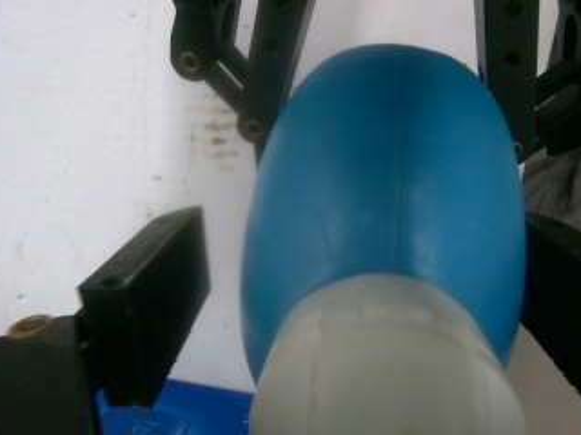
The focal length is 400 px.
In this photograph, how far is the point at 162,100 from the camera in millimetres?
316

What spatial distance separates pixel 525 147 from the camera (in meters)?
0.08

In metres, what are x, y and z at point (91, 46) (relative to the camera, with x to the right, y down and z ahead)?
(-0.154, -0.133, 0.314)

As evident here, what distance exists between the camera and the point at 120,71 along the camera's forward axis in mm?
316

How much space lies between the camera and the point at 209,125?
0.32 meters

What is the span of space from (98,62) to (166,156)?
88 mm

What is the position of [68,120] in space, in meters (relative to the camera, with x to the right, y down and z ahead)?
(-0.179, -0.079, 0.328)

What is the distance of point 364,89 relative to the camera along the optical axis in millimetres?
72

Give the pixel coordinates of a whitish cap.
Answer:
(384, 372)

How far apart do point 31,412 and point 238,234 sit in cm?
26.8

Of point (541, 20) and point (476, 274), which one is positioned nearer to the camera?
point (476, 274)

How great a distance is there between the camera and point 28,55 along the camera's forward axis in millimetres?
322

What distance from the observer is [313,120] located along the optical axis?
73 mm

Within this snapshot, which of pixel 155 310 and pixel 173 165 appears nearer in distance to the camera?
pixel 155 310

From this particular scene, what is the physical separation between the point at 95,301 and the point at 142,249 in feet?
0.06

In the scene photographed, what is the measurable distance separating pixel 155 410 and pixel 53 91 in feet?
0.89

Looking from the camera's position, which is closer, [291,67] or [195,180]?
[291,67]

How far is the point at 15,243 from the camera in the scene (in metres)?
0.36
